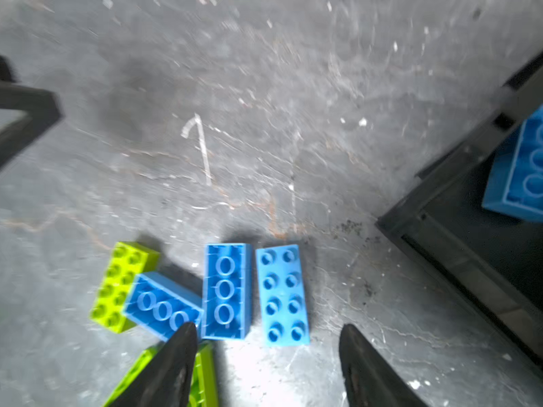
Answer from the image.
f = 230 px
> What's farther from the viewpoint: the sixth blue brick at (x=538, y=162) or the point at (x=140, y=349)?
point at (x=140, y=349)
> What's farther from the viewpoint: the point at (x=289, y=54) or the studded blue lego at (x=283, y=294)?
point at (x=289, y=54)
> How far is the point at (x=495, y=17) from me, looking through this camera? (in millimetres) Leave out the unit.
185
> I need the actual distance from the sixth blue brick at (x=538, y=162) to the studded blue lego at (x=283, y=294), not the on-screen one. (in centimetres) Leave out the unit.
18.0
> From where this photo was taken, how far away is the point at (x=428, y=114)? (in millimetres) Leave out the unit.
183
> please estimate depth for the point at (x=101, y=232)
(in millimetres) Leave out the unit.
225
